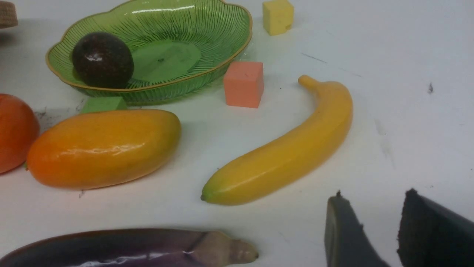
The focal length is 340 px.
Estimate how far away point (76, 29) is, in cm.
42.9
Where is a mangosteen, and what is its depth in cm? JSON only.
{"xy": [102, 59], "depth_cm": 35.6}
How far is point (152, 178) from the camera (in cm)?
29.5
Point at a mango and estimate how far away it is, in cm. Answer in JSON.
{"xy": [104, 148], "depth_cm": 25.9}
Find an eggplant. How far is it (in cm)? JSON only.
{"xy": [122, 248], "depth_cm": 21.0}
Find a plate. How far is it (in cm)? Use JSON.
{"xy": [222, 37], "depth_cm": 45.4}
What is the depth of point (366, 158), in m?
0.291
